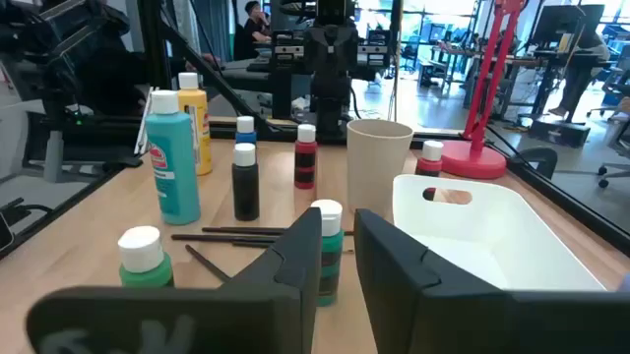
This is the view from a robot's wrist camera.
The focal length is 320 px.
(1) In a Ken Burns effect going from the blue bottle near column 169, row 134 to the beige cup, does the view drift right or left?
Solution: Right
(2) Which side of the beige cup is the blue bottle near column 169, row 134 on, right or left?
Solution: Left
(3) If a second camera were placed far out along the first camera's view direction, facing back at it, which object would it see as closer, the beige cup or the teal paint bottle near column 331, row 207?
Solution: The beige cup
